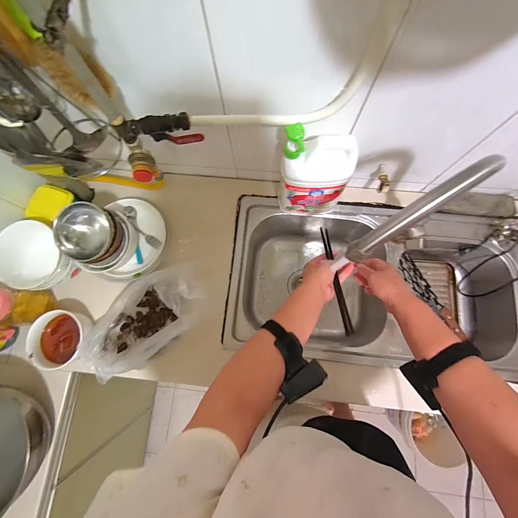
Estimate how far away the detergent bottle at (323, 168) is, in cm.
53.9
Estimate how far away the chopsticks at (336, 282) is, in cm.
52.3
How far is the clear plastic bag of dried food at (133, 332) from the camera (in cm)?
58.9
